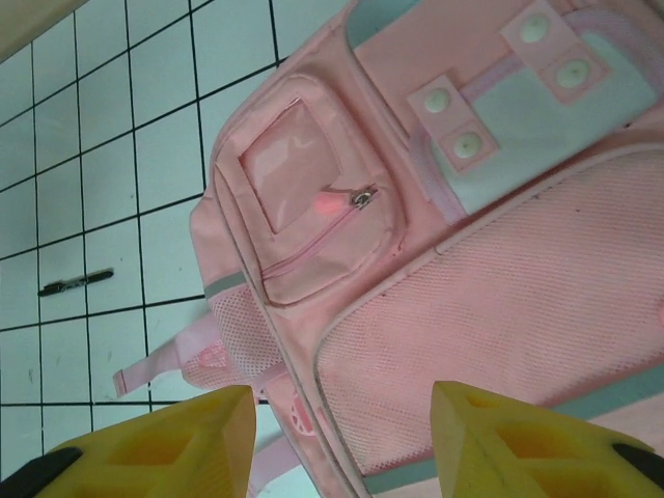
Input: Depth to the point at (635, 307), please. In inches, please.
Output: 7.3 inches.
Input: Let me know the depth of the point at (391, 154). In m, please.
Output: 0.248 meters.
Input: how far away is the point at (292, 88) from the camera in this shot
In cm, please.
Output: 29.0 centimeters.
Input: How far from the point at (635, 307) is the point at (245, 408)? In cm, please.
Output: 18.5 centimeters.
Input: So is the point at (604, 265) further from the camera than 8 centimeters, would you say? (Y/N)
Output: Y.
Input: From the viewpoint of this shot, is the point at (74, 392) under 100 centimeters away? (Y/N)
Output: Y.
